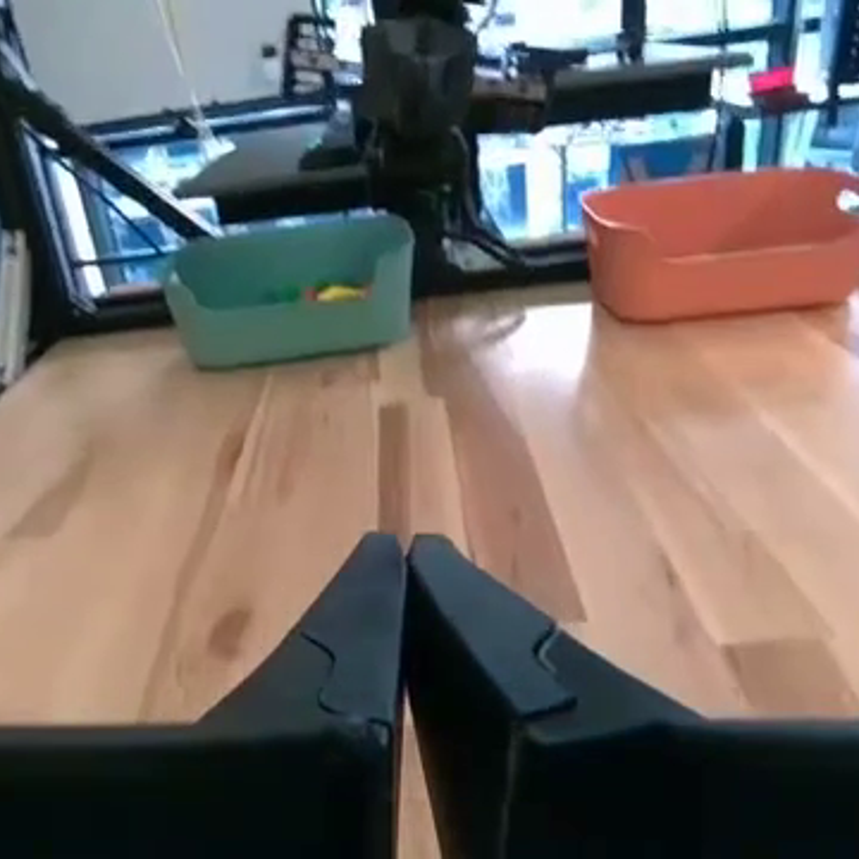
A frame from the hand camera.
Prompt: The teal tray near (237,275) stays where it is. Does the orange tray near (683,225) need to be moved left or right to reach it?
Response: Left

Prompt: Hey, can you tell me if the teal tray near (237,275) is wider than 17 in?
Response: No

